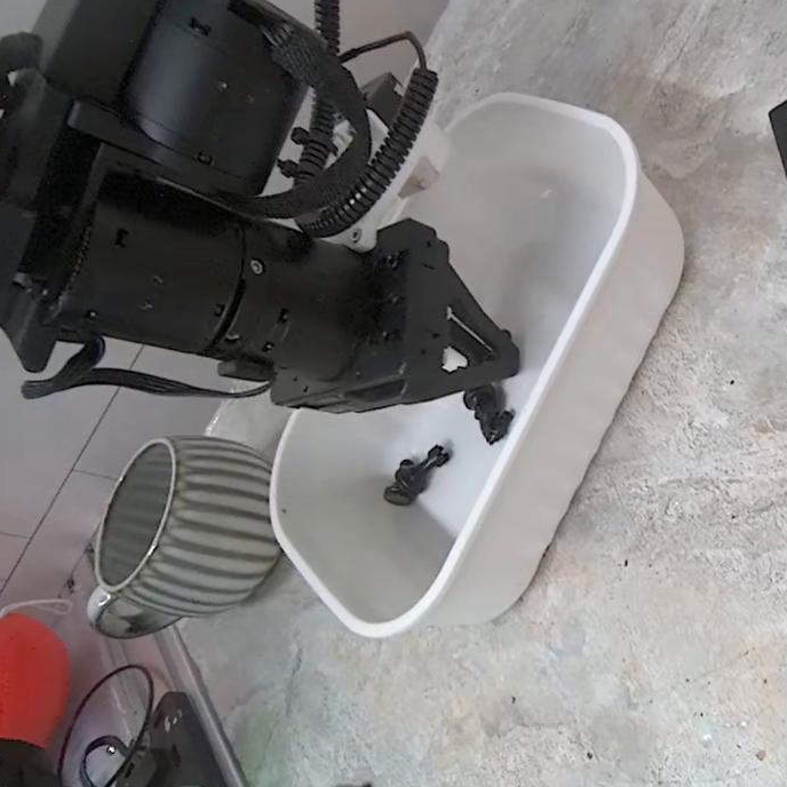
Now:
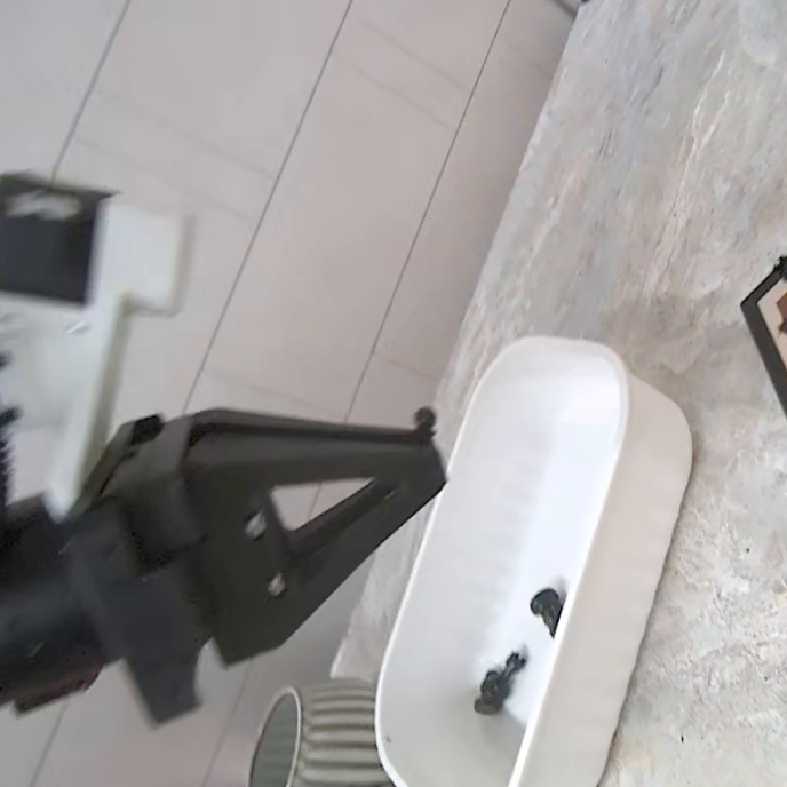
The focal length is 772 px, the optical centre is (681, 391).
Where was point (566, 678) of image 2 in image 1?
[511, 488]
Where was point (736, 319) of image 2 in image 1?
[757, 130]
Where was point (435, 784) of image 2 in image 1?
[336, 568]
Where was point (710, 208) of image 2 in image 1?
[741, 0]
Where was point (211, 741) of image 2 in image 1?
[53, 480]
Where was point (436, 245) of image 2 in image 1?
out of view
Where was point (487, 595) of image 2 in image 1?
hidden
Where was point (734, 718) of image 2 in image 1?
[690, 549]
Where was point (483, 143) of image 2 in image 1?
out of view
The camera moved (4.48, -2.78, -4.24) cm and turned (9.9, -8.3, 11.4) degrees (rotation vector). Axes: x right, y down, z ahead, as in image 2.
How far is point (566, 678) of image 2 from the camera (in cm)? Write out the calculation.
Same point in image 1: (511, 488)
Lens distortion: small, but non-square pixels can throw off triangulation
Depth ≈ 36.8 cm
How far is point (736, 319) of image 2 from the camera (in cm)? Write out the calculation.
Same point in image 1: (757, 130)
Lens distortion: small, but non-square pixels can throw off triangulation
Depth ≈ 44.2 cm
